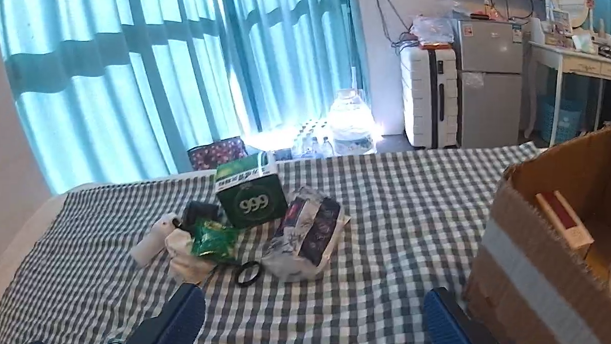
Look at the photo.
Can I get the width of the cardboard box at (x=249, y=191)? [feet] Digits only.
=> 0.3
Work out whether the cardboard box at (x=249, y=191) or the small fridge at (x=486, y=46) is the more distant one.
=> small fridge
